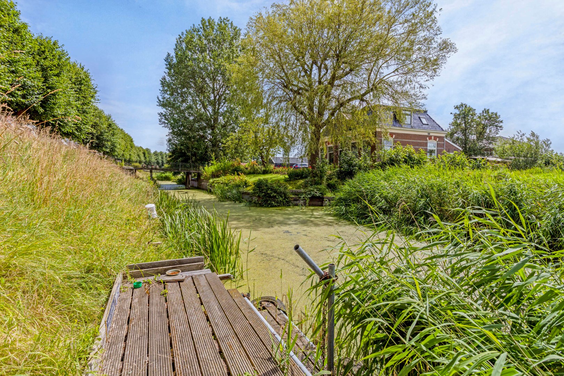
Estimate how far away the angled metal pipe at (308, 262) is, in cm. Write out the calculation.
Opposite edges: (295, 245), (322, 276)
Real size: about 17.0 cm
Size in the image = sqrt((322 - 295)^2 + (276 - 245)^2) = 41 px
Focal length: about 260 px
Distance = focal length * real size / size in the image = 260 * 17.0 / 41 = 107.8 cm
